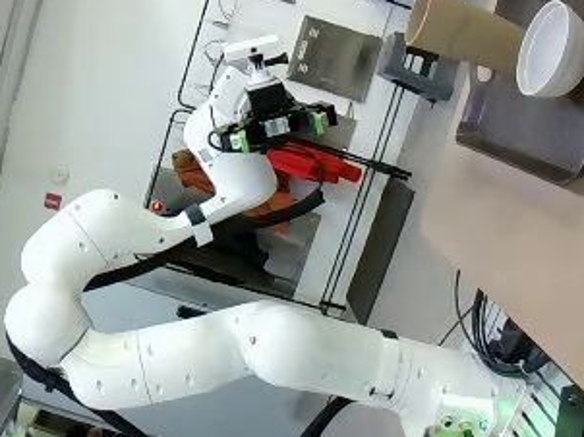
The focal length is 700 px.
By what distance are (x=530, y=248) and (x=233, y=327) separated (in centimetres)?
42.5

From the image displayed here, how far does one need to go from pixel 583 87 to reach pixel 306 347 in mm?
478

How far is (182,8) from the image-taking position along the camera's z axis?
4.154 m

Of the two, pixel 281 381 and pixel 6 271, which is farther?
pixel 6 271

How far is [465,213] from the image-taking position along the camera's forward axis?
3.217ft

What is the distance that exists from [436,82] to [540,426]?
336.3cm

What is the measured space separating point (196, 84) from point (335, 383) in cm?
353.6

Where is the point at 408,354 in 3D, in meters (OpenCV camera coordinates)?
(0.169, 0.192, 0.979)

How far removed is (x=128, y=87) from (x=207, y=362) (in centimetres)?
352.9

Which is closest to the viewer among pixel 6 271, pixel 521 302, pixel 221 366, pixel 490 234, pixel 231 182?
pixel 521 302

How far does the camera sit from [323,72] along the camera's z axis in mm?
4324

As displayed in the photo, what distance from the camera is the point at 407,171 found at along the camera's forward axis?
170.74 inches

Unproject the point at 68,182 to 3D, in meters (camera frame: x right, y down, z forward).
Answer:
(-1.420, -0.237, 4.321)

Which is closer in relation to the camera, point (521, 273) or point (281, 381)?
point (521, 273)

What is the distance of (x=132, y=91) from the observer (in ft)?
13.894

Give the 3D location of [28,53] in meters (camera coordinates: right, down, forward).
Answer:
(-1.638, -1.059, 4.116)

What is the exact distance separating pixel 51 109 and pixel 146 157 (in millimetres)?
682

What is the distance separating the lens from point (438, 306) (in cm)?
330.9

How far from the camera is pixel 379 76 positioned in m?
4.347

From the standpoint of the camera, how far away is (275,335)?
0.923m

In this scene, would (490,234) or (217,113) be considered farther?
(217,113)

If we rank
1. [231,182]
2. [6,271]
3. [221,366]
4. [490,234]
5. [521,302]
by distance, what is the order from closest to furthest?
1. [521,302]
2. [490,234]
3. [221,366]
4. [231,182]
5. [6,271]

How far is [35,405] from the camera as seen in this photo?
186.76 inches
